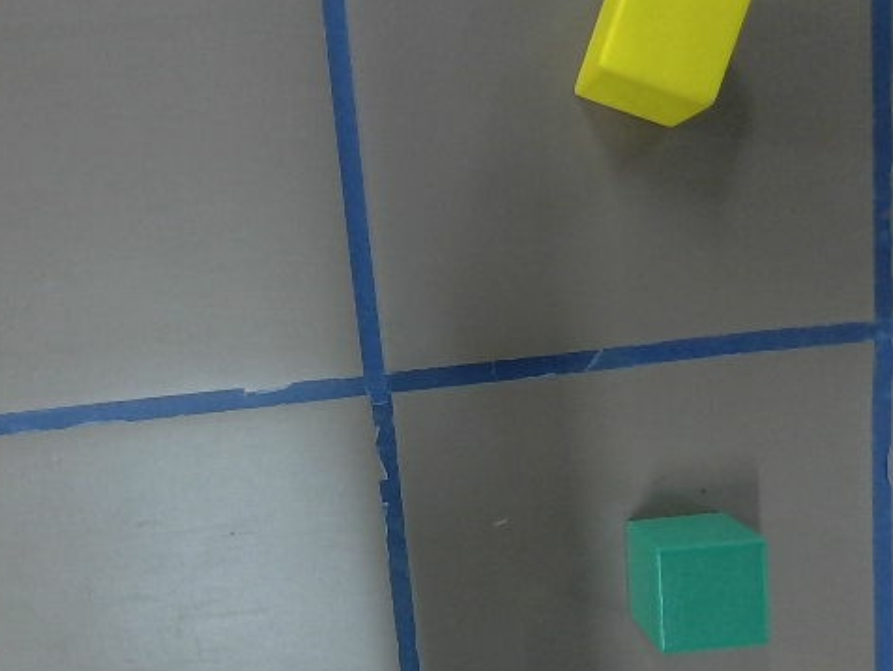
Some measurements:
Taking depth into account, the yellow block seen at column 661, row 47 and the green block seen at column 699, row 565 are 0.21 m apart.
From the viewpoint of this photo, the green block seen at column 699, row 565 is 0.38 m away.
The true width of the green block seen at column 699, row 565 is 0.06 m.
